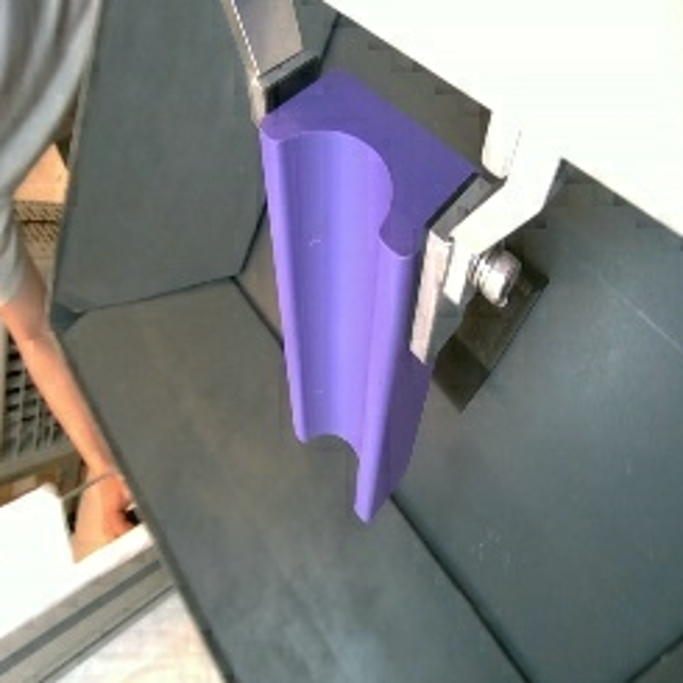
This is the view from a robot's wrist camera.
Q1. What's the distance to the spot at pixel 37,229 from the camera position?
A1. I'd say 116.1 cm.

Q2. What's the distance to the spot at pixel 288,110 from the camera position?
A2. I'd say 12.6 cm.

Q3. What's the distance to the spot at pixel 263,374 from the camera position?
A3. I'd say 51.7 cm.

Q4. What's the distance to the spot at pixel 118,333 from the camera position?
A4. I'd say 54.9 cm.

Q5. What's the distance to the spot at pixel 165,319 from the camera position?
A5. I'd say 55.1 cm.

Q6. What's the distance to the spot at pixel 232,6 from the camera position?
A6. I'd say 11.8 cm.

